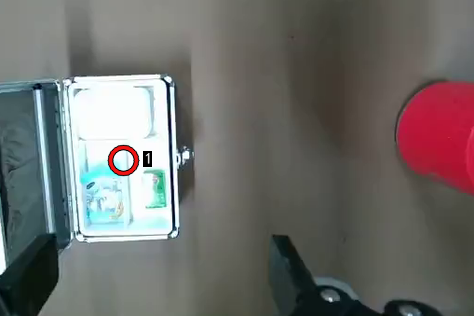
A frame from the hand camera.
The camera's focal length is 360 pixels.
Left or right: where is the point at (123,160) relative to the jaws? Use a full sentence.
In this image, the point at (123,160) sits on the gripper's left.
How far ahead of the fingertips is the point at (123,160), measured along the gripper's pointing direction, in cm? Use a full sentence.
Only counting the approach direction, the point at (123,160) is forward of the fingertip plane by 40.1cm.
